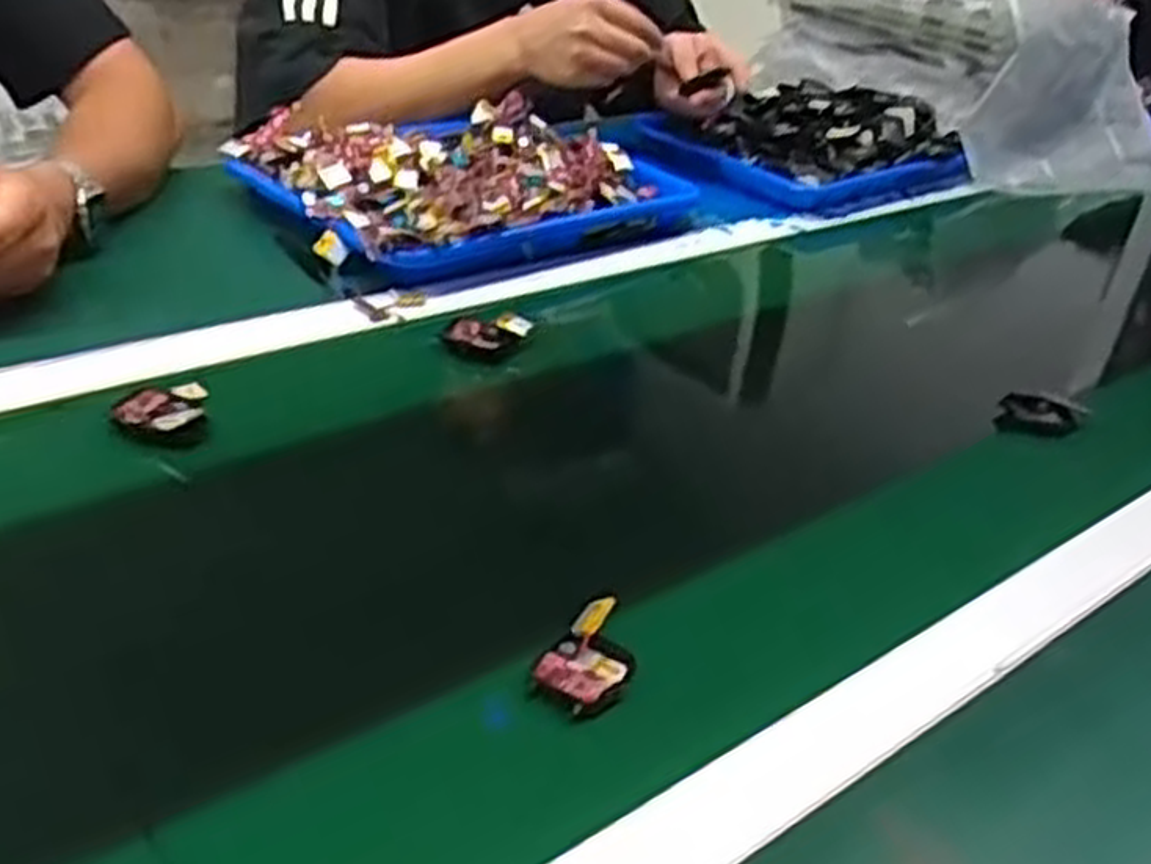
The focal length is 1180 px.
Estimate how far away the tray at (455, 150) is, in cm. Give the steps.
Endpoints: (255, 196), (690, 182)
Physical size ≈ 35.4 cm
Size in the image = √((690 - 255)² + (196 - 182)²) = 435 px
Depth = focal length × physical size / size in the image = 1180 × 35.4 / 435 = 96.0 cm
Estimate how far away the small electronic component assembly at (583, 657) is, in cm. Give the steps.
Endpoints: (617, 598), (534, 692)
Physical size ≈ 5.5 cm
Size in the image = √((617 - 534)² + (692 - 598)²) = 125 px
Depth = focal length × physical size / size in the image = 1180 × 5.5 / 125 = 51.9 cm
